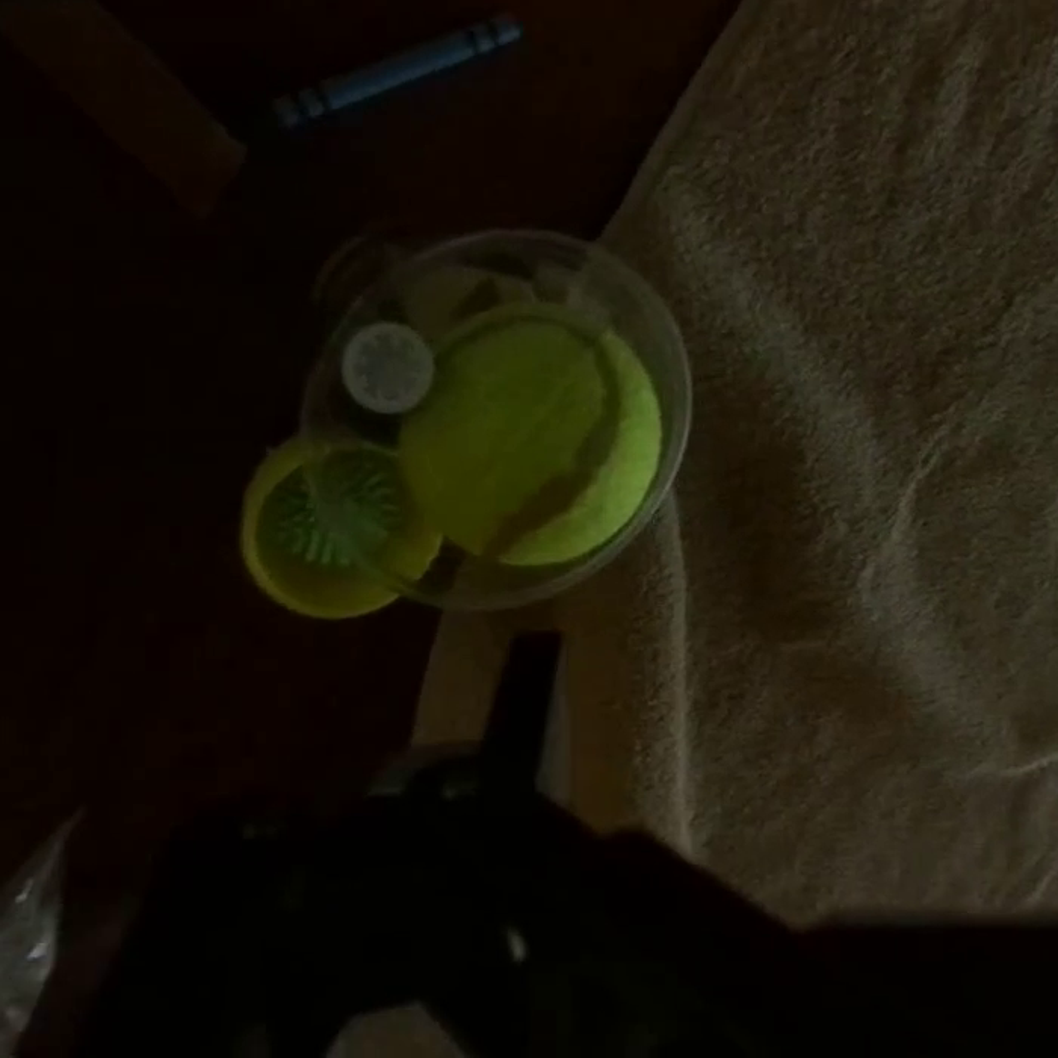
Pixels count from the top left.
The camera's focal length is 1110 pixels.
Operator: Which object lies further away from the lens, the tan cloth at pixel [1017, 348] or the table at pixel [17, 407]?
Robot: the tan cloth
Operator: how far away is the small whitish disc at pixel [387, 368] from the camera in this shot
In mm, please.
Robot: 234 mm
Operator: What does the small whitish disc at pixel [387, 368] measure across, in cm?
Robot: 1.9 cm
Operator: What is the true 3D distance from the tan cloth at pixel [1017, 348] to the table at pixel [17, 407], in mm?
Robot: 364 mm
